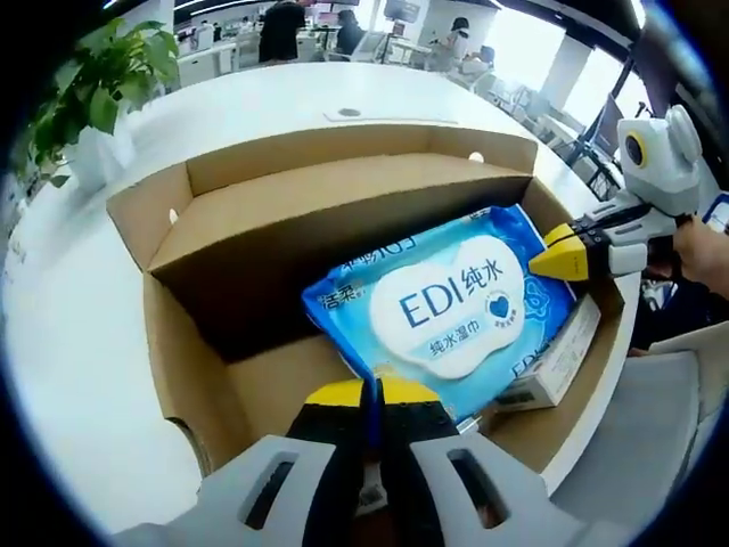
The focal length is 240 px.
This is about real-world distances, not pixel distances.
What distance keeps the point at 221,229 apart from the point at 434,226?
0.425 feet

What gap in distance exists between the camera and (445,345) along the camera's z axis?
0.12 m

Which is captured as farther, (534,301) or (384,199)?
(534,301)

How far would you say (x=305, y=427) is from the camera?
0.217 feet

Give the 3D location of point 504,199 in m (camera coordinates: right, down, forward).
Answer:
(0.114, -0.062, 0.181)

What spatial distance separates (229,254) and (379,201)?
76 mm

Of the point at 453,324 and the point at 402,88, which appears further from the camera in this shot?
the point at 402,88

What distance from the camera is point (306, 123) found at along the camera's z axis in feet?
1.04

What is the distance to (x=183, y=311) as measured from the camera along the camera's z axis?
92 millimetres

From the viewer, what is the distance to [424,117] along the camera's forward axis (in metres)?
0.41

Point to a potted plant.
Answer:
[97, 109]

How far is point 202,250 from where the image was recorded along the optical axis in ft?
0.27

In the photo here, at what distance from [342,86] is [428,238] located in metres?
0.55

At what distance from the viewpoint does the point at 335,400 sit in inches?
3.36

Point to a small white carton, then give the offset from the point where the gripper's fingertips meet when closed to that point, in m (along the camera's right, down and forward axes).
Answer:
(553,365), offset (0.114, 0.008, -0.014)

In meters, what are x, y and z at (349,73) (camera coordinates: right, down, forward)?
(-0.074, -0.605, 0.549)

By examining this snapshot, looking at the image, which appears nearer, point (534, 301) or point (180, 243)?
point (180, 243)

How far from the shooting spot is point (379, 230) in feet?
0.44

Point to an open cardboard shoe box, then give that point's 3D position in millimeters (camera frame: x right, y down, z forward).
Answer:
(205, 343), at (-95, 41, 108)

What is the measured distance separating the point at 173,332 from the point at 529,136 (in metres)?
0.92
